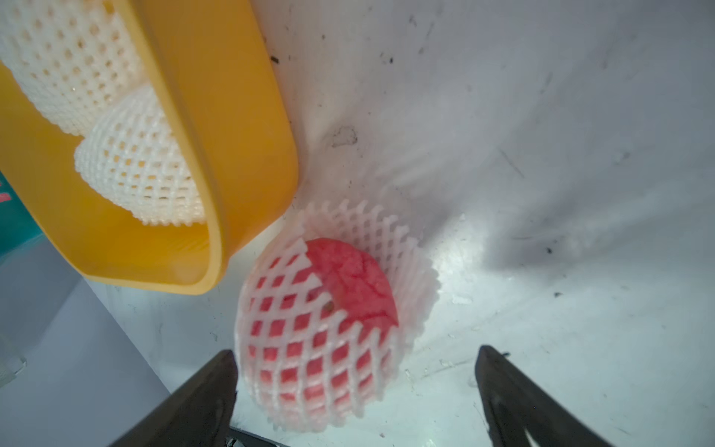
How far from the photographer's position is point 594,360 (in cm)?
11.2

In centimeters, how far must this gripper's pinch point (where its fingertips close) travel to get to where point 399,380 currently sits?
10.6

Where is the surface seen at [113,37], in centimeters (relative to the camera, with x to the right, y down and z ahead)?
(-11.0, -7.7, 11.4)

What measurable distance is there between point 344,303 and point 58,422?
75.7 cm

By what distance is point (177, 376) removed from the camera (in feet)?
1.553

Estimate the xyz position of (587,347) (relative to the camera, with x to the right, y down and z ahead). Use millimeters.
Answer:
(104, 54, 111)

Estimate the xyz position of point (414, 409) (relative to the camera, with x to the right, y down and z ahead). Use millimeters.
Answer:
(45, 131, 185)

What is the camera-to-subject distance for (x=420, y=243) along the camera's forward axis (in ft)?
0.418

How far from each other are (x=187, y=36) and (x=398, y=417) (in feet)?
0.813

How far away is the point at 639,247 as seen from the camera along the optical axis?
89 millimetres

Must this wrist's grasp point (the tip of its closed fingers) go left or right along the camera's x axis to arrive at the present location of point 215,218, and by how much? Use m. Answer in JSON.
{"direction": "left", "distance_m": 0.045}

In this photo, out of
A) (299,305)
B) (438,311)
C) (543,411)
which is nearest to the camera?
(543,411)

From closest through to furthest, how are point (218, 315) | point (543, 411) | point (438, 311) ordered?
point (543, 411) < point (438, 311) < point (218, 315)

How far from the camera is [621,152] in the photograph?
8.2 cm

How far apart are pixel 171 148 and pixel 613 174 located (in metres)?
0.182

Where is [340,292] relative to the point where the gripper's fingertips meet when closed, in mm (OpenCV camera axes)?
(-6, -23, 4)

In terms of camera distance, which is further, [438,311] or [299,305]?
[438,311]

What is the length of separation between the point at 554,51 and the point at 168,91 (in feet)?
0.383

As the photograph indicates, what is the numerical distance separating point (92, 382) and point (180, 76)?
756 mm

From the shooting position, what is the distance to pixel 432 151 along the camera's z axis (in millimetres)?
108

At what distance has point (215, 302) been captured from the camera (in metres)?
0.265

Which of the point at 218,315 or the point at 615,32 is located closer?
the point at 615,32

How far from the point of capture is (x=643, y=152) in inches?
3.14

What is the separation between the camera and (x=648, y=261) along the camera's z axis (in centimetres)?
9.0

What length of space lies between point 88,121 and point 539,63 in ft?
0.741

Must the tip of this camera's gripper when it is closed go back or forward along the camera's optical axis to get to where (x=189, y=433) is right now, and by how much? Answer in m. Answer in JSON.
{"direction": "back", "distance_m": 0.024}

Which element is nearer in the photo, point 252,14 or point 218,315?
point 252,14
